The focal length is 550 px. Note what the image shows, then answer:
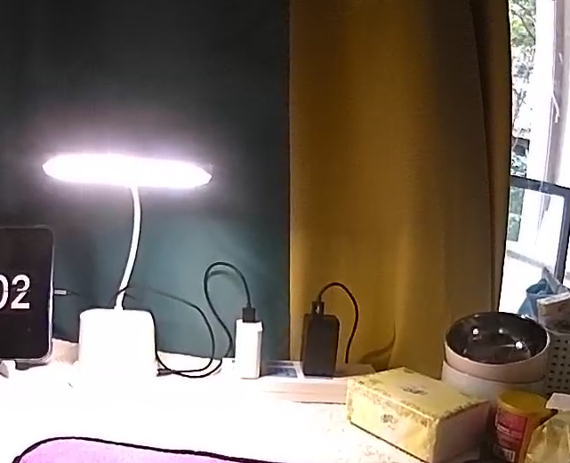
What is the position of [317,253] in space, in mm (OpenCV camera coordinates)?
(41, 27, 690)

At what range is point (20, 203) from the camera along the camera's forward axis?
2.258 feet

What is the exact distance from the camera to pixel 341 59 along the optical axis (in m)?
0.656

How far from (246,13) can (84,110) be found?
0.236m

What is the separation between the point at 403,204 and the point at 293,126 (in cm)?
16.0

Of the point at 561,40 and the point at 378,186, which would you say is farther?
the point at 561,40

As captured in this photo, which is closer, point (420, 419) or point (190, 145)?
point (420, 419)

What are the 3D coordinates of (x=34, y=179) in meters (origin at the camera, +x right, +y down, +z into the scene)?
(-0.333, -0.084, 0.688)

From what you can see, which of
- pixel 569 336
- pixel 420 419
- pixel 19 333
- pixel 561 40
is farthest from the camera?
pixel 561 40

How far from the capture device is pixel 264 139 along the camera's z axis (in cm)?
66.2

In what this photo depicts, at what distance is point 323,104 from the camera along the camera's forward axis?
663 mm

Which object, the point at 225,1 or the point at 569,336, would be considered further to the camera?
the point at 225,1

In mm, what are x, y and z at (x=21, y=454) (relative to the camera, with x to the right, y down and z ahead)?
(-232, 184, 409)

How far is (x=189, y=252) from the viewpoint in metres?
0.673

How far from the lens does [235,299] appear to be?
681 millimetres

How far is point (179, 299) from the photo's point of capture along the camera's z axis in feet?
2.239

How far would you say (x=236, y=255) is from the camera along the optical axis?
67.4 centimetres

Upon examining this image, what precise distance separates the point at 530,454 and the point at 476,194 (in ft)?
1.026

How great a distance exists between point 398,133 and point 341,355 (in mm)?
286

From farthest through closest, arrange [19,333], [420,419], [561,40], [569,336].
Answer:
1. [561,40]
2. [19,333]
3. [569,336]
4. [420,419]

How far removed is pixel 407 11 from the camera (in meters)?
0.598

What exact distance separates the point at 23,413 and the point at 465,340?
49.2 cm

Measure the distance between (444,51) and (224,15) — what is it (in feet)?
0.849
